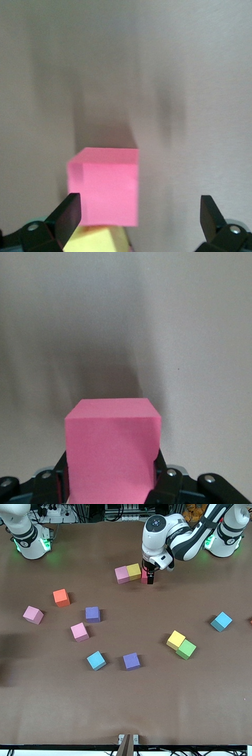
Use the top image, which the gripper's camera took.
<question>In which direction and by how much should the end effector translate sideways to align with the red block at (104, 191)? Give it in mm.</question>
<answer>It comes to 32 mm to the left.</answer>
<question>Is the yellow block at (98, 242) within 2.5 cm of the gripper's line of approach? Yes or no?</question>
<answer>no</answer>
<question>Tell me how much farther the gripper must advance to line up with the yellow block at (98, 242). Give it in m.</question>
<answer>Roughly 0.016 m ahead of the tips.</answer>
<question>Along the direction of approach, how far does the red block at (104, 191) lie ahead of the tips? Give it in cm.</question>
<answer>Roughly 1.0 cm ahead of the tips.</answer>
